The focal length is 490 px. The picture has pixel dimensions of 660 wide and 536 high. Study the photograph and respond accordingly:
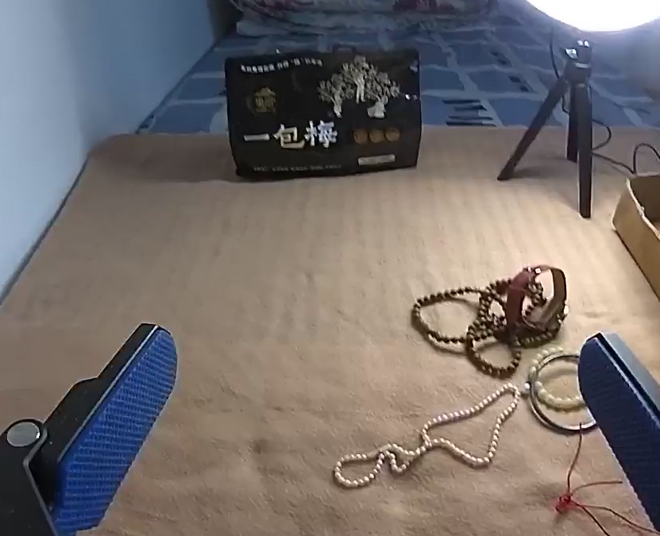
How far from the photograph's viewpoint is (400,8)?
111.2 cm

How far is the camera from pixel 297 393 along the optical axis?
0.376 meters

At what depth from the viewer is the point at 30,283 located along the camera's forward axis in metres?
0.468

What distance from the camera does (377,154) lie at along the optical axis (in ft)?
1.955

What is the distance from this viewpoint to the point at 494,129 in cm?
67.5

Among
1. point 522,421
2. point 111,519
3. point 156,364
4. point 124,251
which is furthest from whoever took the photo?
point 124,251

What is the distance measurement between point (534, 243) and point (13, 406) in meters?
0.538

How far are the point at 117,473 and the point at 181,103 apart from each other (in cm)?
88.3

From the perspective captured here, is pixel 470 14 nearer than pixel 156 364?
No

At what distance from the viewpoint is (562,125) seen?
2.361 feet

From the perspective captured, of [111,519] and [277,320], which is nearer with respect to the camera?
[111,519]

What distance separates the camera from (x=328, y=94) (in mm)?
556

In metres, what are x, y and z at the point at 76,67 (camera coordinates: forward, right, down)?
(0.584, -0.366, -0.267)

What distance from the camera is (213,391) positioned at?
14.86 inches

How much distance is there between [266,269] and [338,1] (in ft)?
2.993

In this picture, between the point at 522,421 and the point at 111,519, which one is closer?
the point at 111,519

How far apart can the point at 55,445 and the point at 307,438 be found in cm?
29.1

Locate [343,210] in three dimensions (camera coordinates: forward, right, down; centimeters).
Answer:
(55.5, 1.5, -6.6)

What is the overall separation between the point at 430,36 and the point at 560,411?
1040mm

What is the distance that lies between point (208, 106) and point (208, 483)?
697 millimetres

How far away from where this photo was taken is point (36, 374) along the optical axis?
384 mm

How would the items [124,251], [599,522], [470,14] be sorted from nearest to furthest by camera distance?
[599,522]
[124,251]
[470,14]

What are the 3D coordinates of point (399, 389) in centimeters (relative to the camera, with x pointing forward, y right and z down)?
(37.3, 5.2, 9.6)
